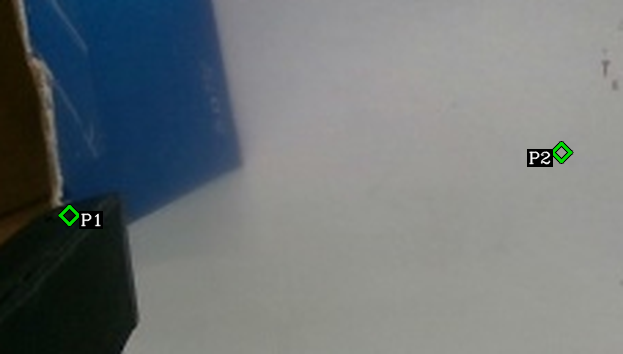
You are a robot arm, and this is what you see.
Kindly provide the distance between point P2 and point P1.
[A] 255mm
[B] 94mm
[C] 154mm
A
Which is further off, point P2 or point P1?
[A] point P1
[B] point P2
B
